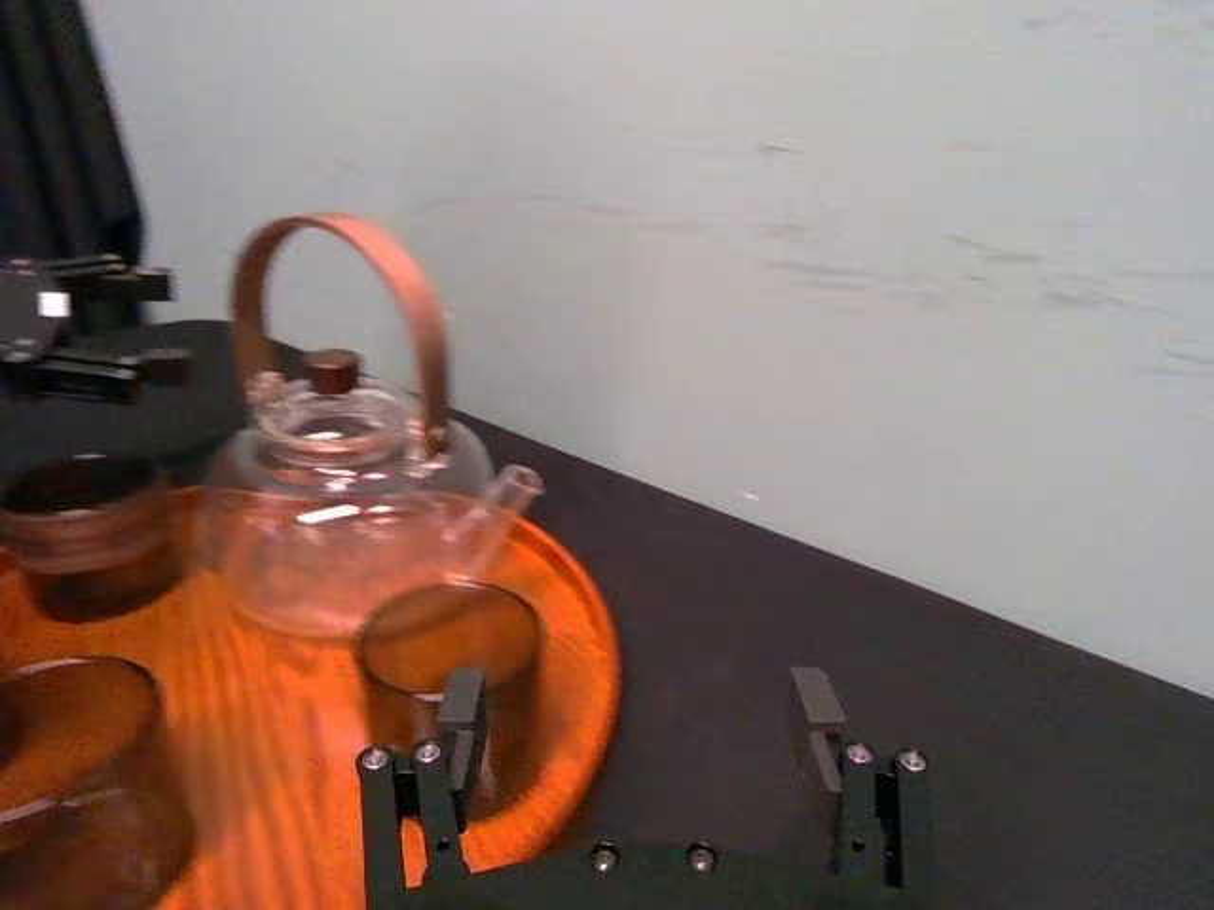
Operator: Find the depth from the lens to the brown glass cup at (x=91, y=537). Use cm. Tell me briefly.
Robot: Approximately 33.5 cm.
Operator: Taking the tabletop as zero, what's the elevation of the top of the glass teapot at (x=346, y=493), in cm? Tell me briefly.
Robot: Its top is 16.0 cm up.
